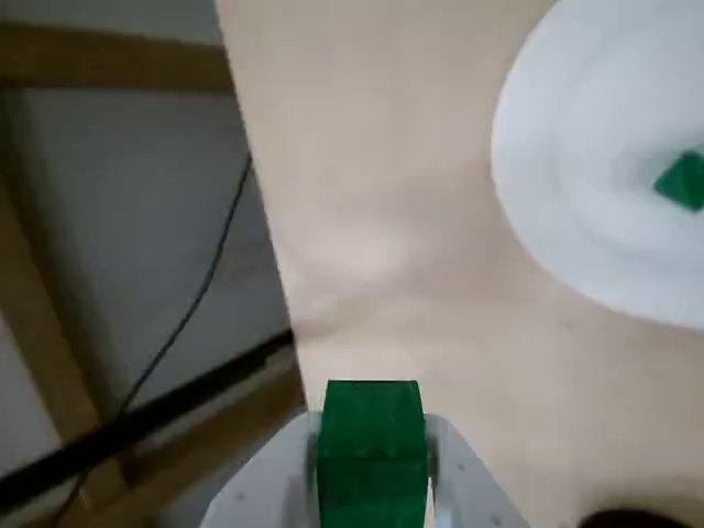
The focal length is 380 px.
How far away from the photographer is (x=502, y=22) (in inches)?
8.59

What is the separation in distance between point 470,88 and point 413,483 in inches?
9.51

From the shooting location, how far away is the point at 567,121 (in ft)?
0.670

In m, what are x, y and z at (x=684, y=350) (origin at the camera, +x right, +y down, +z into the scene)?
(0.202, 0.034, 0.209)

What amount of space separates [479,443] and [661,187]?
0.759 ft

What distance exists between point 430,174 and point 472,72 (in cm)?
6.7

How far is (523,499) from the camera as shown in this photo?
1.004 ft

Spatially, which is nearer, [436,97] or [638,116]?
[638,116]

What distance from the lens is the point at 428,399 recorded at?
0.346 m

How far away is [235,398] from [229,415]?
0.030 metres

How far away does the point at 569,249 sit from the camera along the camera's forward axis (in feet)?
0.727

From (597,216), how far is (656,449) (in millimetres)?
152

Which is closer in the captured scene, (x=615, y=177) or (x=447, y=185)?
(x=615, y=177)

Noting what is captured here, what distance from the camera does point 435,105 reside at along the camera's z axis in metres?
0.261

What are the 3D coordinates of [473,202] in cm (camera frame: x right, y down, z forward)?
(10.5, -6.0, 26.5)

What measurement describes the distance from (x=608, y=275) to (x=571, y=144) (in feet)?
0.247

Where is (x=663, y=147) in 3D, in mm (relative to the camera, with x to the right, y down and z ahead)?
(163, -67, 179)

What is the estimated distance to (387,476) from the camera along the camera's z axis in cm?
8.7

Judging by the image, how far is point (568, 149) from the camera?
0.207 m

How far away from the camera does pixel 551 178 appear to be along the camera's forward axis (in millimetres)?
216
